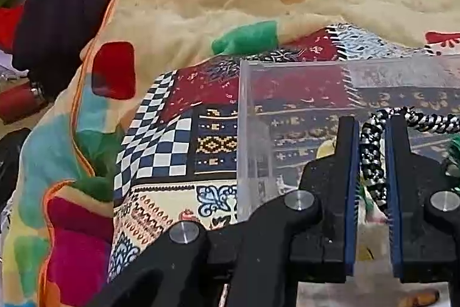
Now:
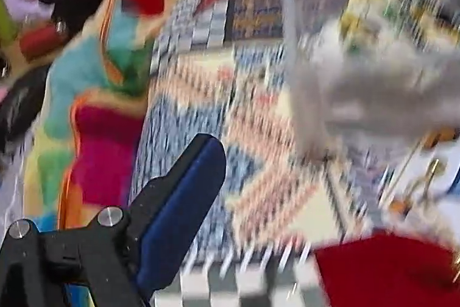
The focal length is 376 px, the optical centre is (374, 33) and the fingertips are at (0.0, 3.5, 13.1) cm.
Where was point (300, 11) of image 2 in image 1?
[265, 143]
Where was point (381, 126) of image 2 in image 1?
[353, 293]
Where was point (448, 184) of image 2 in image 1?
out of view
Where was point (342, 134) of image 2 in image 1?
[313, 299]
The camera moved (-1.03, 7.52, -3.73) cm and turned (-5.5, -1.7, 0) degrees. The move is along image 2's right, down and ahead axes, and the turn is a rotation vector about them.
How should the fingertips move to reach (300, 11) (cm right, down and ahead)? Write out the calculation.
Same point in image 1: (265, 143)
Lens distortion: large, but it mostly cancels out here
With the camera's turn undone = (265, 143) rotated by (5.5, 1.7, 0) degrees = (279, 104)
Parallax in y = 104 - 11 = 93 px
Pixels from centre = 104 - 33 = 71 px
Depth = (focal length * move down - pixels from centre * move ahead) / parallax = (376 * 7.52 - 71 * (-3.73)) / 93 = (2827.52 - (-264.83)) / 93 = 3092.35 / 93 = 33.3 cm
Right of the camera: about -6.7 cm
Down from the camera: about -1.9 cm
From the fingertips = (right, down, depth) - fingertips = (-6.7, -1.9, 33.3) - (0.0, 3.5, 13.1) = (-6.7, -5.4, 20.2) cm
Between the fingers? no
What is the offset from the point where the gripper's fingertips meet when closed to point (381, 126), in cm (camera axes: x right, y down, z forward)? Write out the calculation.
Same point in image 1: (353, 293)
Lens distortion: too large to triangulate
Estimated depth: about 22.0 cm
Right of the camera: about 0.4 cm
Down from the camera: about 5.6 cm
From the fingertips = (right, down, depth) - fingertips = (0.4, 5.6, 22.0) - (0.0, 3.5, 13.1) = (0.4, 2.1, 8.9) cm
Between the fingers? no
